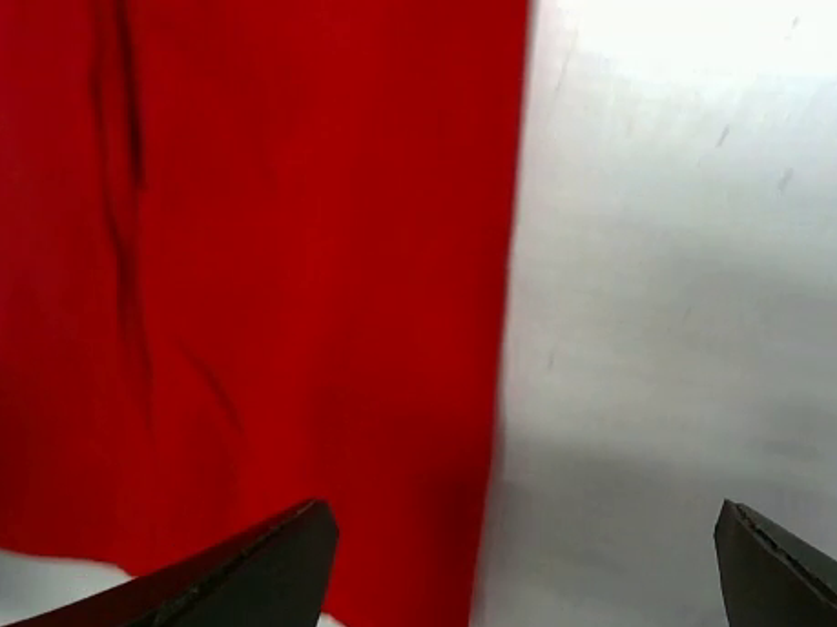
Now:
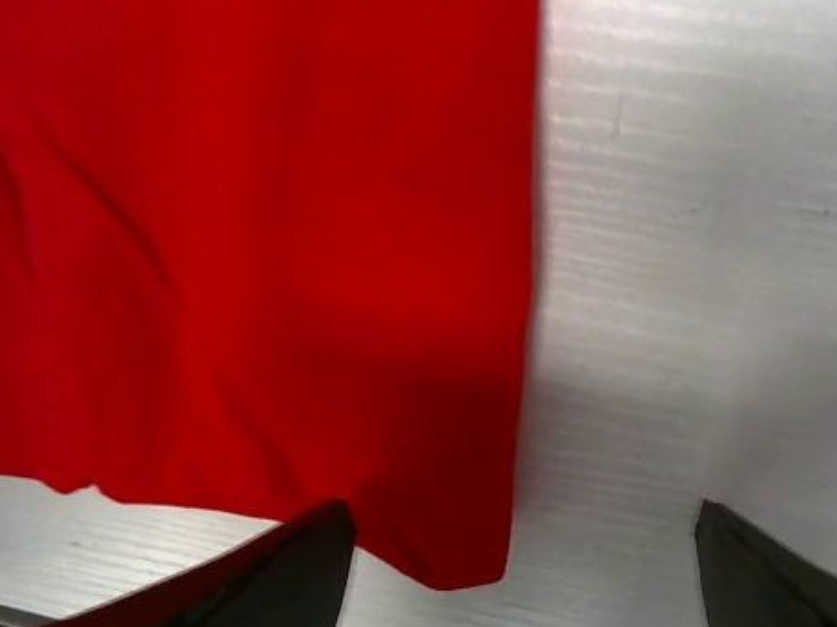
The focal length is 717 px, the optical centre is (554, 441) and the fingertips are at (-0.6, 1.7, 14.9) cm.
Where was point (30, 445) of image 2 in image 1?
[113, 540]
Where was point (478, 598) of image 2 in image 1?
out of view
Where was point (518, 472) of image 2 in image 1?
[480, 563]
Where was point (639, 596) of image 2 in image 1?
out of view
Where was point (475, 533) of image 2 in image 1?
[440, 607]
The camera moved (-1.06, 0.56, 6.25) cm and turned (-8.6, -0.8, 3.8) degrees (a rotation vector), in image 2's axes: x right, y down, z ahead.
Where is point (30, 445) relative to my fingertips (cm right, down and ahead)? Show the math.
Same point in image 1: (113, 540)
Lens distortion: small
With the camera's turn undone = (113, 540) rotated by (8.6, 0.8, -3.8) degrees = (136, 459)
Shift in x = 136 - 30 = 106 px
Pixels from centre = 136 - 554 = -418 px
Depth = (focal length * move right - pixels from centre * move ahead) / shift = (717 * (-1.06) - (-418) * 6.25) / 106 = (-760.02 - (-2612.5)) / 106 = 1852.48 / 106 = 17.5 cm
Right of the camera: about -13.0 cm
Down from the camera: about 0.1 cm
Offset = (right, down, depth) - fingertips = (-13.0, 0.1, 17.5) - (-0.6, 1.7, 14.9) = (-12.4, -1.6, 2.6) cm
Between the fingers? no
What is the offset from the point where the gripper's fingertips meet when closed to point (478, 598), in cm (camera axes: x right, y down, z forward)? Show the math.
Same point in image 1: out of view, so can't triangulate
Depth by eye: about 17.9 cm
Right of the camera = (x - centre x) * depth / focal length = (478 - 554) * 17.9 / 717 = -1.9 cm
Down from the camera = (y - centre y) * depth / focal length = (598 - 441) * 17.9 / 717 = 3.9 cm
Offset = (right, down, depth) - fingertips = (-1.9, 3.9, 17.9) - (-0.6, 1.7, 14.9) = (-1.3, 2.2, 3.0) cm
Between the fingers? no
